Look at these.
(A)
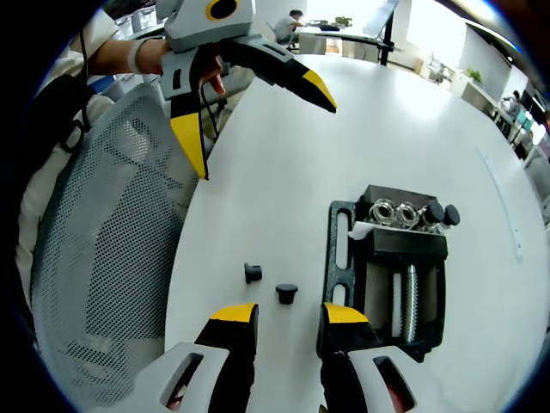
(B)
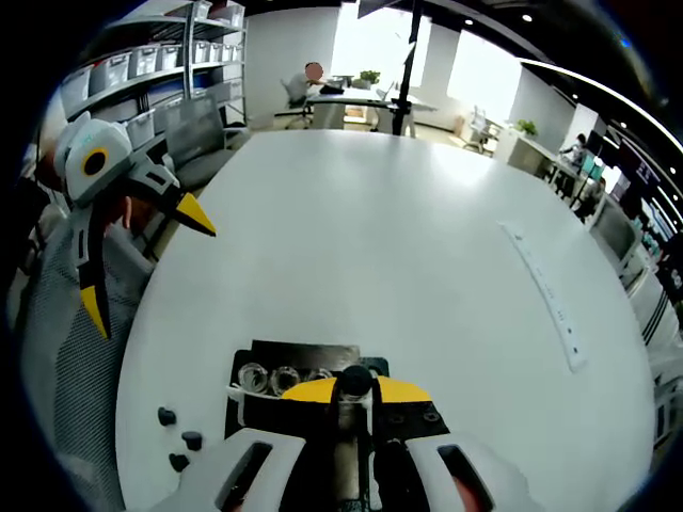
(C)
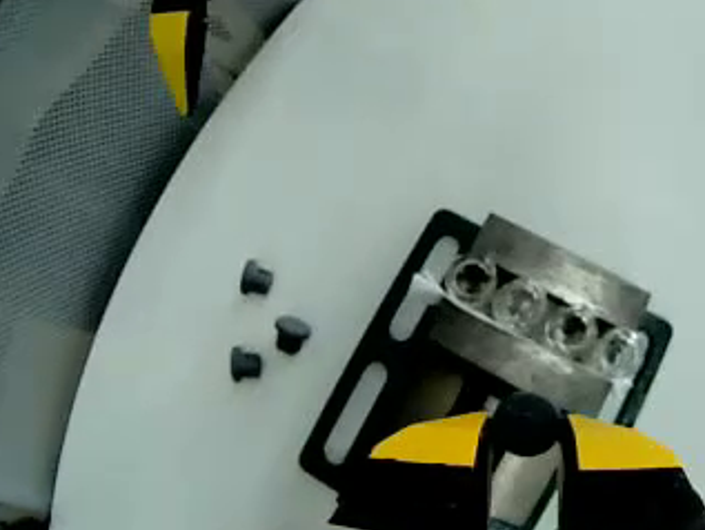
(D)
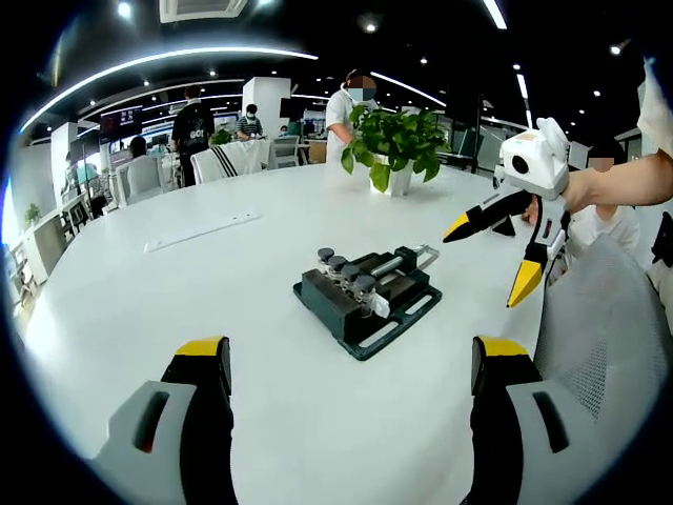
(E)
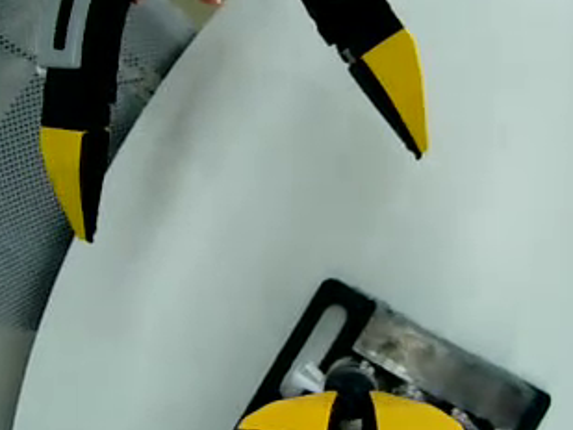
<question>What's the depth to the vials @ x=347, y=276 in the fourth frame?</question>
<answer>21.9 cm.</answer>
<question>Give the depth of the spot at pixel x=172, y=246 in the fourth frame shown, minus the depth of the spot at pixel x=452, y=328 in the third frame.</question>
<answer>17.8 cm.</answer>
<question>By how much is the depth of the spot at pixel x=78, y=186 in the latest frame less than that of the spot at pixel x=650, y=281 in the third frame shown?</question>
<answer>6.9 cm.</answer>
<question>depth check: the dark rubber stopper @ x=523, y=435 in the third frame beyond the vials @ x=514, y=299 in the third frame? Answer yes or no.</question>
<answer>No.</answer>
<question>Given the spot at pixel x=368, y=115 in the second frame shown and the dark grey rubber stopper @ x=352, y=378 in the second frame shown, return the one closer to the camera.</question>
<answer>The dark grey rubber stopper @ x=352, y=378 in the second frame shown.</answer>
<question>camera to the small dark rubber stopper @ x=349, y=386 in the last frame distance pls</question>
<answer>11.9 cm.</answer>
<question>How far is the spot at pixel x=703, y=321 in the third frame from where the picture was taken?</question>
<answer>19.3 cm.</answer>
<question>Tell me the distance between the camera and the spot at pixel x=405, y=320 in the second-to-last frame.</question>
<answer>23.6 cm.</answer>
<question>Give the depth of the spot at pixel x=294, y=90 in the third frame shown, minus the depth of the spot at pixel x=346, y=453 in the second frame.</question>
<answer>16.1 cm.</answer>
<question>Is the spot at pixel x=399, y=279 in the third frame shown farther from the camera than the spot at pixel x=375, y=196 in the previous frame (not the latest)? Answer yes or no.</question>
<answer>No.</answer>
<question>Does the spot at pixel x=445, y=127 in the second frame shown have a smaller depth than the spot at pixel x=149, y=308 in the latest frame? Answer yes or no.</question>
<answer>No.</answer>
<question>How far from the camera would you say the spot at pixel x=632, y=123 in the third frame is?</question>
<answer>22.5 cm.</answer>
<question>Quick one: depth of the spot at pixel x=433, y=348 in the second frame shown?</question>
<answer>20.6 cm.</answer>
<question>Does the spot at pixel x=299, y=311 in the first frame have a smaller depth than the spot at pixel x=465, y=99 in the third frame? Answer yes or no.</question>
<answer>Yes.</answer>
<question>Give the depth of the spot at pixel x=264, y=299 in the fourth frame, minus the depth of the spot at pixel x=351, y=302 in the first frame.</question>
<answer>12.3 cm.</answer>
